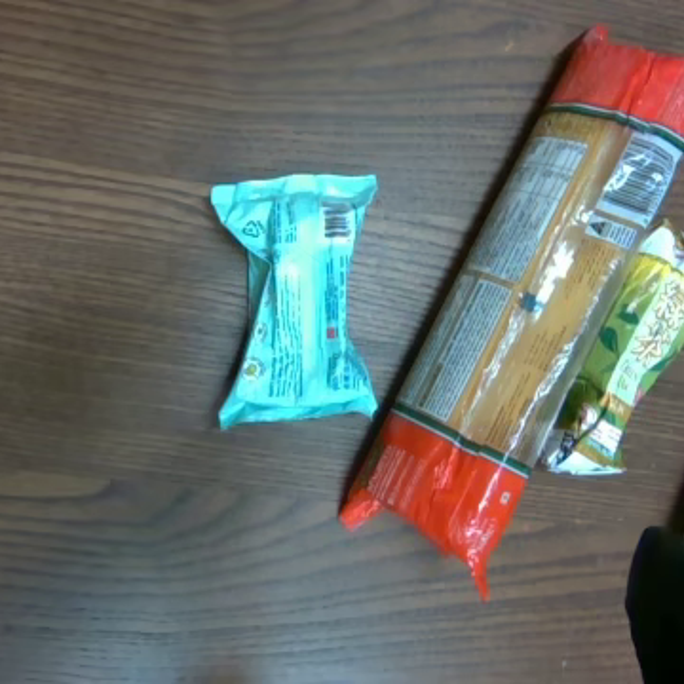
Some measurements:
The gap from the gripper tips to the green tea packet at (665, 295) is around 29.3cm.
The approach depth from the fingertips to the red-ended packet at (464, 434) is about 17.8cm.
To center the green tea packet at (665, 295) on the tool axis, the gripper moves 18.9cm right and 4.3cm down.
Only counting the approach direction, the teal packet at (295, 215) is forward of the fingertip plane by 22.9cm.
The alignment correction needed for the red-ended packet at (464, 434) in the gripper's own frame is 8.2cm right and 9.8cm down.
